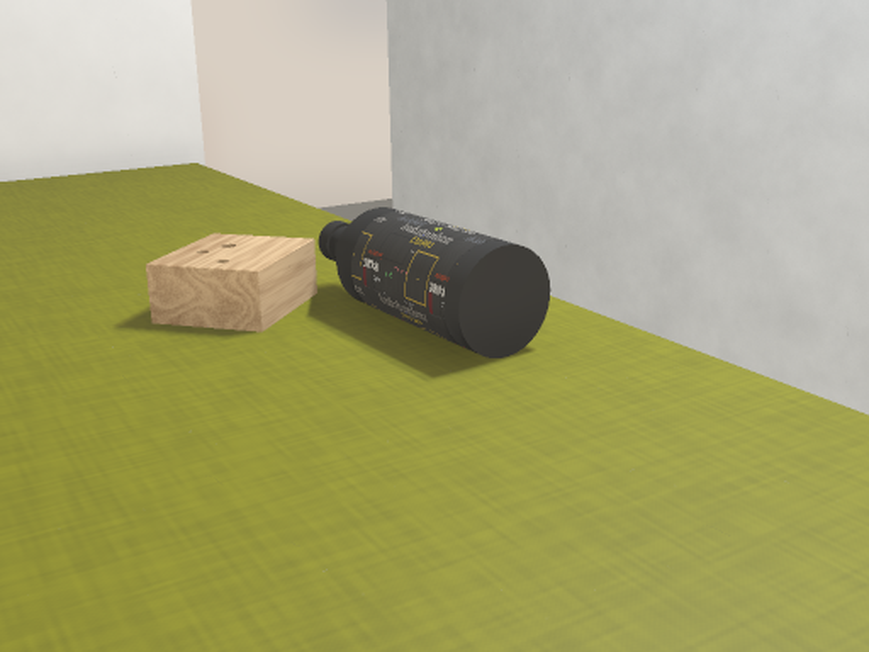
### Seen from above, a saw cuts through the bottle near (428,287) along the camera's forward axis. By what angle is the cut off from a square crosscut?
55°

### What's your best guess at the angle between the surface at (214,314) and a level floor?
90°

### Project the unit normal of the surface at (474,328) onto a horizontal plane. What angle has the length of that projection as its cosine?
0°

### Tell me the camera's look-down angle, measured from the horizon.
18°

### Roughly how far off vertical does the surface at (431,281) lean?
20°

